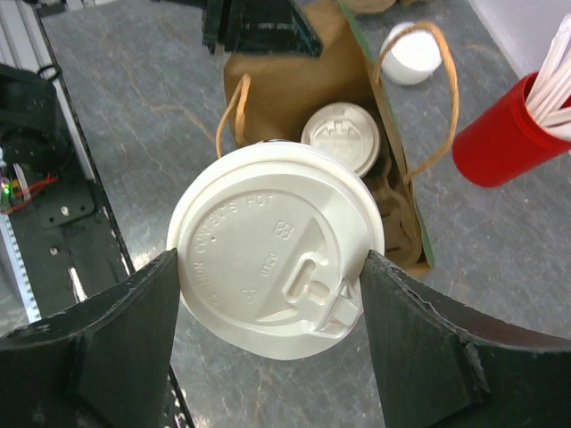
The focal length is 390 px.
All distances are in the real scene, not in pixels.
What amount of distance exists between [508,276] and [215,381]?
1.445ft

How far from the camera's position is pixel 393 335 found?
4.11 inches

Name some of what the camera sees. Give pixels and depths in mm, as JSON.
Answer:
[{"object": "bagged cup", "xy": [341, 135], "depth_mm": 404}, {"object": "held cup", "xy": [276, 236], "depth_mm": 144}]

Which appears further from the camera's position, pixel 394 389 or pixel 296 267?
pixel 296 267

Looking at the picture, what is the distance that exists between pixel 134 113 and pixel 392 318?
1.776ft

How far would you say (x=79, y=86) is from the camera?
0.55 m

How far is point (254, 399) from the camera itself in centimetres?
47.3

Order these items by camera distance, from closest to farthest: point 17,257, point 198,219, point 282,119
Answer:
point 198,219
point 282,119
point 17,257

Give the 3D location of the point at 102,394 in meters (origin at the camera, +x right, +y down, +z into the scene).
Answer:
(-0.036, 0.036, 0.075)

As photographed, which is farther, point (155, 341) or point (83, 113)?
point (83, 113)

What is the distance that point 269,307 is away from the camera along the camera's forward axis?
154mm

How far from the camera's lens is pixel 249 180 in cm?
13.7

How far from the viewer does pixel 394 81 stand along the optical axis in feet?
2.08

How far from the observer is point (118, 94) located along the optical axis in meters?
0.56

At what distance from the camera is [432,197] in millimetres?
588

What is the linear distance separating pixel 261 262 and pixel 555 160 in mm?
678

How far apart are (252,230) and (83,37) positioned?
1.939ft

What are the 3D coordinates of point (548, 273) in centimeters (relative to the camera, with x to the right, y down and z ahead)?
(39.2, 8.9, 58.2)
